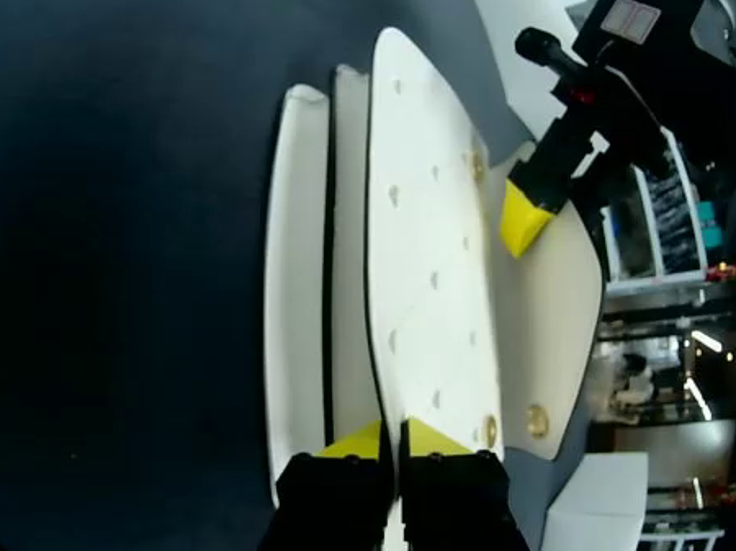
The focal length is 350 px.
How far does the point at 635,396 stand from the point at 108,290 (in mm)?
3780

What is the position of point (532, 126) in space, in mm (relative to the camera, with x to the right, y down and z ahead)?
(257, -242, 475)

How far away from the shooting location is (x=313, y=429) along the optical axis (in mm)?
129

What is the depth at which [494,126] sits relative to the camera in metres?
0.36

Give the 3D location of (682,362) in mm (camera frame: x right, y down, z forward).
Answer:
(2815, 751, 2091)

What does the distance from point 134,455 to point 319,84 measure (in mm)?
195

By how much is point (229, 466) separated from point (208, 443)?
1.3 centimetres

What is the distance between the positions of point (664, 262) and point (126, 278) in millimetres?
2603

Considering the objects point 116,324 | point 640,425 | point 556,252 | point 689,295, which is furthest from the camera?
point 640,425

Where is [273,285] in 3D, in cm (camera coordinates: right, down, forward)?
(-3.9, 0.4, 13.9)

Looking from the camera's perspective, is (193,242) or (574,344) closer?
(193,242)

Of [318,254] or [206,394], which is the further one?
[318,254]

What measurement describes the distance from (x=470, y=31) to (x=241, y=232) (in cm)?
46.0

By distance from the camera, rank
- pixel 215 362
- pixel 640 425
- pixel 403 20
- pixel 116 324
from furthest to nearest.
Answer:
pixel 640 425, pixel 403 20, pixel 215 362, pixel 116 324

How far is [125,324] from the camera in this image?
94mm

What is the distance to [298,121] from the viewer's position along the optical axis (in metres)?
0.16

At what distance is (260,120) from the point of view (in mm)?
144

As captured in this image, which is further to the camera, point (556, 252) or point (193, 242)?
point (556, 252)

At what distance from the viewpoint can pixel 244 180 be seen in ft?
0.44

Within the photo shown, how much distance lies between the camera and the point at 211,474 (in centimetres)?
10.4

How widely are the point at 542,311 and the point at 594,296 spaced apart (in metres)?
0.03

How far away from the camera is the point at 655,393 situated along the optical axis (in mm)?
2292

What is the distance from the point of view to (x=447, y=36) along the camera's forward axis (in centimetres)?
32.3
